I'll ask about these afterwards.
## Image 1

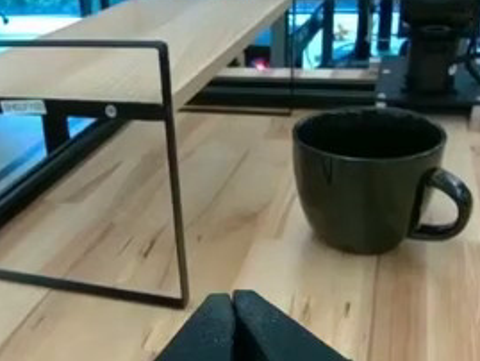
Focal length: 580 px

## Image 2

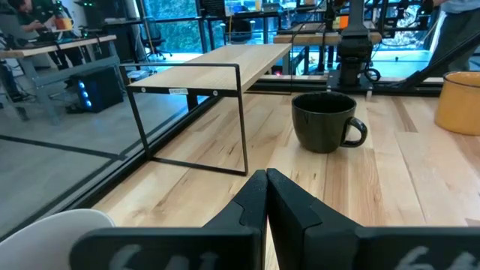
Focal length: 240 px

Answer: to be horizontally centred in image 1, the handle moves left.
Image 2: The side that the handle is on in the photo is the right.
